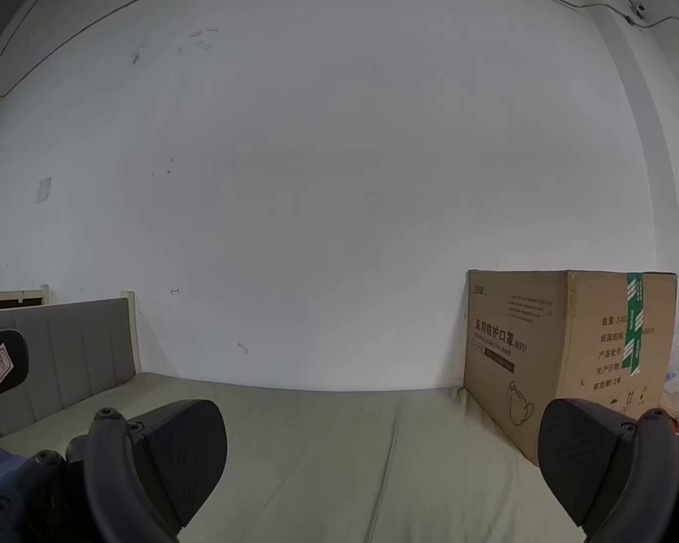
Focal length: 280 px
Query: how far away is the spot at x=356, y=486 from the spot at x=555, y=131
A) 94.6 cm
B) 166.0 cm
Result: B
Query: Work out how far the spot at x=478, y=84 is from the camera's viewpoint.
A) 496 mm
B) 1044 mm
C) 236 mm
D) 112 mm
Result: B
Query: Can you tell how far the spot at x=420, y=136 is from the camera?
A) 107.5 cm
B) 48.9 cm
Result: A
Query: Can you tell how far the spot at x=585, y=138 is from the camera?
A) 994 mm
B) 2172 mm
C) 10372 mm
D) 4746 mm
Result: A
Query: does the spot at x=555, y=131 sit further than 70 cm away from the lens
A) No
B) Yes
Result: B
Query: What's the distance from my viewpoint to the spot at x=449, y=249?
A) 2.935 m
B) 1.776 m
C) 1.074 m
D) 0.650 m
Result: C
